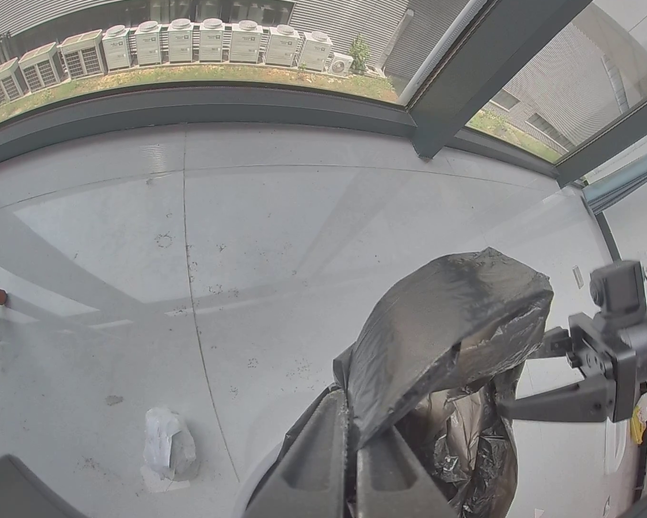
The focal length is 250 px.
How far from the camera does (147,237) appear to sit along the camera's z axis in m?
0.388

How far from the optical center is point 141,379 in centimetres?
31.0

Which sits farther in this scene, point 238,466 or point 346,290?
point 346,290

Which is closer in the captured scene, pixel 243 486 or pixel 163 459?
pixel 163 459

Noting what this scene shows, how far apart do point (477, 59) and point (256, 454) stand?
95.9 centimetres

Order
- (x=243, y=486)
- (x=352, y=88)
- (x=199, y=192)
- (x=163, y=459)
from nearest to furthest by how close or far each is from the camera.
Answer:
(x=163, y=459) < (x=243, y=486) < (x=199, y=192) < (x=352, y=88)

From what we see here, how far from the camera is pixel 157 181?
1.403ft

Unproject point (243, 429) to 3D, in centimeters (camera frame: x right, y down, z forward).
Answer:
(-13.0, 26.6, 33.2)

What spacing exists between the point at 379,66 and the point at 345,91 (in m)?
0.118

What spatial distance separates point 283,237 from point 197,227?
0.162 m

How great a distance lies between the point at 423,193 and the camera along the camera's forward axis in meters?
0.654

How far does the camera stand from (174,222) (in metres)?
0.413

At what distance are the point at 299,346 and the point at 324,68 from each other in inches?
25.80

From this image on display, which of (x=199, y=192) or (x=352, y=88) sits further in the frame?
(x=352, y=88)

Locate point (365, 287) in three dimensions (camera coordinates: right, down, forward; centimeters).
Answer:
(8.4, 5.7, 48.8)

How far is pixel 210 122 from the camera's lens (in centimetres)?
51.5

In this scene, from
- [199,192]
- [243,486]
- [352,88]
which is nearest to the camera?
[243,486]

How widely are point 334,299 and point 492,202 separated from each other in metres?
0.745

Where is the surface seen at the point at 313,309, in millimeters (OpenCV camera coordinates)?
(-19, 91, 439)

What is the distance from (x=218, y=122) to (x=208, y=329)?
0.462m

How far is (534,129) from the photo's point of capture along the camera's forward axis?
2.985 feet

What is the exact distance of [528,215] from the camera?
87.6 cm

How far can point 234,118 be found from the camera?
53.0 cm
